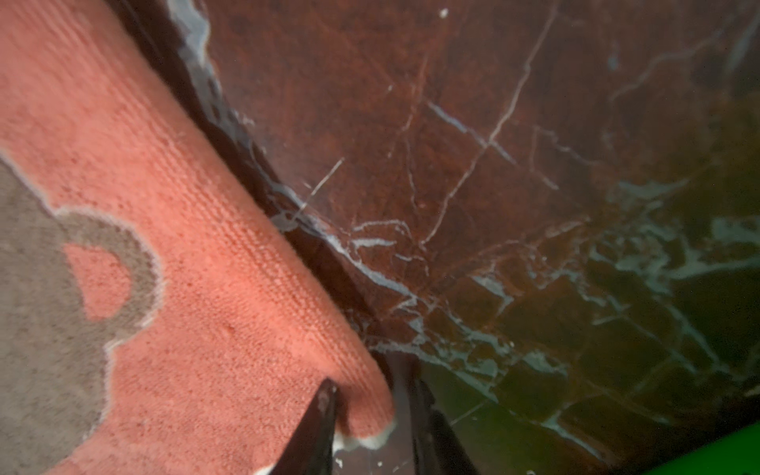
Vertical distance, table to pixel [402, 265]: 0 inches
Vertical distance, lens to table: 3 inches
